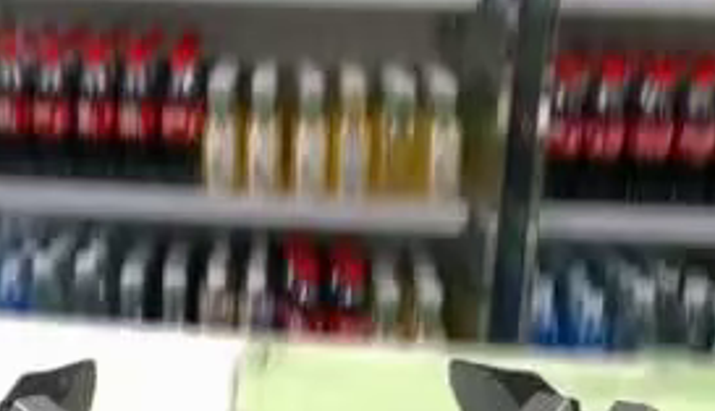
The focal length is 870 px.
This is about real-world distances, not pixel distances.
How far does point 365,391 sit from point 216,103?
0.850m

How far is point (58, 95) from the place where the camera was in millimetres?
1383

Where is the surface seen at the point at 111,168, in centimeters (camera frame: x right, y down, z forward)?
(-41.9, -6.2, 142.5)

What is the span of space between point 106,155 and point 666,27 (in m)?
1.068

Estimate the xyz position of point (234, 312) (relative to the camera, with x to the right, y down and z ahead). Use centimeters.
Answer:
(-21.3, 18.2, 146.9)

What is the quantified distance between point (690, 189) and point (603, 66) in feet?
0.806

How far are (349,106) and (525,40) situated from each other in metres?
0.295

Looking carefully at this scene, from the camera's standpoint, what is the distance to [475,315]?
4.728 feet

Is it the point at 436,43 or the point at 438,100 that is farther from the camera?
the point at 436,43

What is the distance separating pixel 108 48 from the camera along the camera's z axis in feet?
4.643

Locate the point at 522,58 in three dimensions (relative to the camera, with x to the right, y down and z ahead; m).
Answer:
(0.237, -0.217, 1.313)

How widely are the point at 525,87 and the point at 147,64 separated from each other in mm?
598

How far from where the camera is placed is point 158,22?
5.400 ft

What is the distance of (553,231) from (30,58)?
2.976 ft

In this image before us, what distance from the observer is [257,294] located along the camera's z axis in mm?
1462

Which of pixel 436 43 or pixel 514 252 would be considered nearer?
pixel 514 252

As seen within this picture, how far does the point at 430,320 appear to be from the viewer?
4.924 ft

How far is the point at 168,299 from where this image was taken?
1464 mm

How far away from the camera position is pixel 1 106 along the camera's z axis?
1.377 metres

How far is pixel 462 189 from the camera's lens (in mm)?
1465
